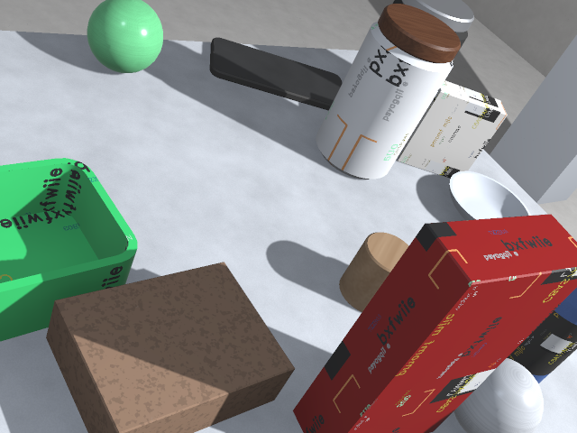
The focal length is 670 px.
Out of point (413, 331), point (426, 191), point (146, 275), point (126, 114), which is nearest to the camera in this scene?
point (413, 331)

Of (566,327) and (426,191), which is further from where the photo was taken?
(426,191)

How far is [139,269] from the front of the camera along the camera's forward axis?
1.451ft

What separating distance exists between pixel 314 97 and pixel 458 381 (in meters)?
0.38

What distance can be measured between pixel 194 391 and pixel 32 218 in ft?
0.57

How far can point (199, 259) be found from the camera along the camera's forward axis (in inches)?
18.52

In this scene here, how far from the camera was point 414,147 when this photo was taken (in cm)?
66.2

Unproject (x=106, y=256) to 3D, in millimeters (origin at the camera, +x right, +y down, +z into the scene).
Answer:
(-116, 26, 421)

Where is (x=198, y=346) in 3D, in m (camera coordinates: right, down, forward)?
(-0.050, 0.073, 0.370)

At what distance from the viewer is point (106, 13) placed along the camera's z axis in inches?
21.97

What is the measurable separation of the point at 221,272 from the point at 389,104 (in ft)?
0.77

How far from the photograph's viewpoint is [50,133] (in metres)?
0.51

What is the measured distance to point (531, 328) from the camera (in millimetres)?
366

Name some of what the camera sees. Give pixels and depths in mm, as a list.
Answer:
- cylinder (370, 268): 471 mm
- tray (8, 244): 412 mm
- jar (387, 91): 559 mm
- bowl (483, 198): 674 mm

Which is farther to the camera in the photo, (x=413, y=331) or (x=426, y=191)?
(x=426, y=191)

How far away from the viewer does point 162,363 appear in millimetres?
353

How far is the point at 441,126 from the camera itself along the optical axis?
0.65 metres

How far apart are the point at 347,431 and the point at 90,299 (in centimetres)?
15.9
